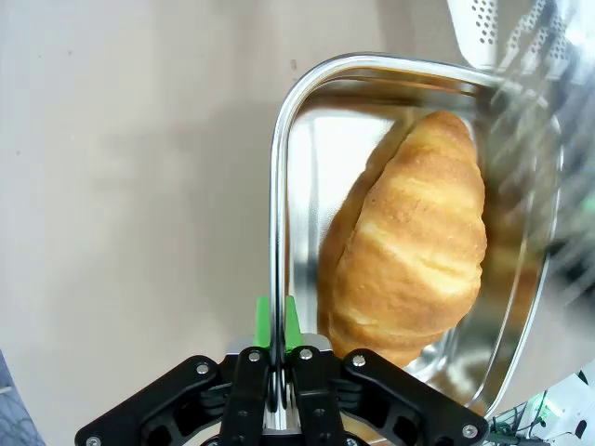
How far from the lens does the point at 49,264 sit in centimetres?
23.8

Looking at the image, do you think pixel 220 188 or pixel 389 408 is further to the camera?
pixel 220 188

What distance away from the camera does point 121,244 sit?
24.7 cm

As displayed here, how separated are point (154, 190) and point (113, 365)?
167 mm

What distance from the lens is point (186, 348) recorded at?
0.272m

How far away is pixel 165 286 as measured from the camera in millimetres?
259

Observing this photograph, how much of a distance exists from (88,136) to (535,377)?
2.000ft

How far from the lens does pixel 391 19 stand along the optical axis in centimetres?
24.5

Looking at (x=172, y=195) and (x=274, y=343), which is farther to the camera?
(x=172, y=195)

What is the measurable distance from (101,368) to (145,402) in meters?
0.239

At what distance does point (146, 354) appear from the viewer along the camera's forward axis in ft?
0.878

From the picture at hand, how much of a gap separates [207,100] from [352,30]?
0.132 metres

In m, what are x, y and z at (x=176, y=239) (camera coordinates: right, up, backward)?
(-0.089, -0.007, -0.254)

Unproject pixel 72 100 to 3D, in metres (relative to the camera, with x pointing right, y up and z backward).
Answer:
(-0.175, 0.104, -0.218)

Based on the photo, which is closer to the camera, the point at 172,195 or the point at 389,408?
the point at 389,408

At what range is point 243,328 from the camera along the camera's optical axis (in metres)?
0.276

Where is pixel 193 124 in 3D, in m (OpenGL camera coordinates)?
(-0.073, 0.079, -0.239)

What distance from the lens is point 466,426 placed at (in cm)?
7.1

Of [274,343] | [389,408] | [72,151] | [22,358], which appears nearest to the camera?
[389,408]

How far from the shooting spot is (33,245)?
23.3 centimetres

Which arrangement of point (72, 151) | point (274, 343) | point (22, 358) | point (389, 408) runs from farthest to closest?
point (22, 358), point (72, 151), point (274, 343), point (389, 408)

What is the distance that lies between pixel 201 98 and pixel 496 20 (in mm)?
306

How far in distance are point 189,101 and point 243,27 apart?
7.3 centimetres
